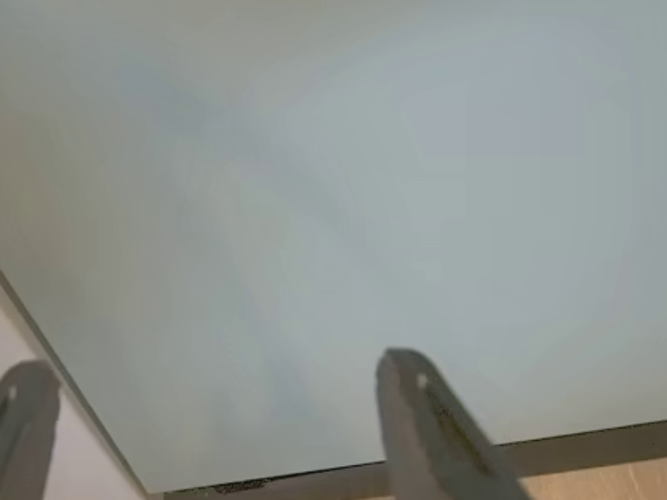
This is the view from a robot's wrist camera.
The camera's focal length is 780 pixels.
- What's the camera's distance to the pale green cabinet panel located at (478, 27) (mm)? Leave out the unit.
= 257
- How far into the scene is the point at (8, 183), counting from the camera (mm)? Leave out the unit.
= 274
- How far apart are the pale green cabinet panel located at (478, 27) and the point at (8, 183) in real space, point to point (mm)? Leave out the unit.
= 172
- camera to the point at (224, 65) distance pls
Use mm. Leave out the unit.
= 253
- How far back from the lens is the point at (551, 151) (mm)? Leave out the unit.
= 298
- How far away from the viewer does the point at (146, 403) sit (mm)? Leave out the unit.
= 381
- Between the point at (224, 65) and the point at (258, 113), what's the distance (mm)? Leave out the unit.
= 22
